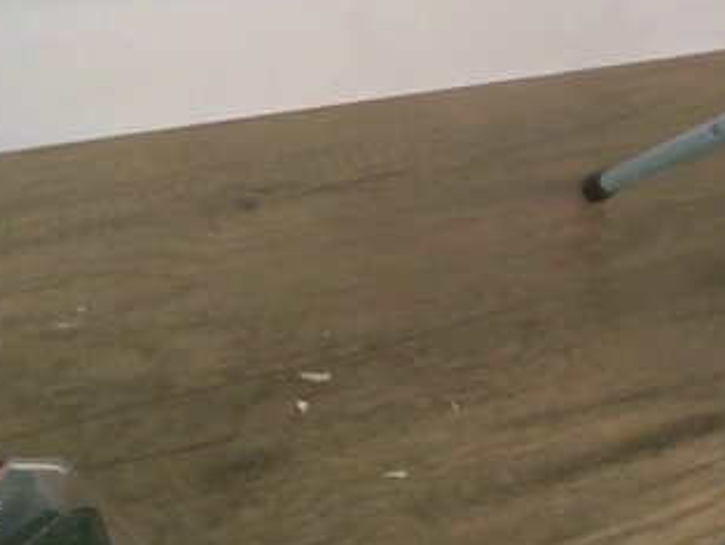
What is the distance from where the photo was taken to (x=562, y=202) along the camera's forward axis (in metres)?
0.581

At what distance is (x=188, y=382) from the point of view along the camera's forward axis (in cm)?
47.3

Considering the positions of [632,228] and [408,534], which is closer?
[408,534]

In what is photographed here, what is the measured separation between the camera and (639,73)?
2.294 ft

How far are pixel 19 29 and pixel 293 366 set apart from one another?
0.875ft

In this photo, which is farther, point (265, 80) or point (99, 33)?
point (265, 80)

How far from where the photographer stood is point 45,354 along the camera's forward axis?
485mm

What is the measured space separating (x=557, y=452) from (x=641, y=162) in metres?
0.180

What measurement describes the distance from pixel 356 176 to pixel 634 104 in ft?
0.751

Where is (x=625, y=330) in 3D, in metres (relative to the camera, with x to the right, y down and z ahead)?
(0.147, 0.033, 0.501)

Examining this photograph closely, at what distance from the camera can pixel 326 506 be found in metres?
0.422

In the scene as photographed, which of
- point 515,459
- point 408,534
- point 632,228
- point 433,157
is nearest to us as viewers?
point 408,534

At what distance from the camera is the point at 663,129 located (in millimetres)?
642

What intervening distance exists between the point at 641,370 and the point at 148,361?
25.7 cm

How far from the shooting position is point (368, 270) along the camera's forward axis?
1.749 ft

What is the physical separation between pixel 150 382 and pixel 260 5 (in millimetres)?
258

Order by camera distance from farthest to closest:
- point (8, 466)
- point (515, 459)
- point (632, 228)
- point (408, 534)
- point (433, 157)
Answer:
1. point (433, 157)
2. point (632, 228)
3. point (515, 459)
4. point (408, 534)
5. point (8, 466)

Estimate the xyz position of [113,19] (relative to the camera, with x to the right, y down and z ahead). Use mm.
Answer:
(-151, -155, 571)

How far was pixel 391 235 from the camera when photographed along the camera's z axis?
0.556 meters

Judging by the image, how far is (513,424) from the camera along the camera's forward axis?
1.492 feet

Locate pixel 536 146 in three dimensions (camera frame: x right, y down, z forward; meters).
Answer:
(0.121, -0.088, 0.624)

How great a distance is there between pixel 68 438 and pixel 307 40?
0.305 metres

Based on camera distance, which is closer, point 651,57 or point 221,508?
point 221,508
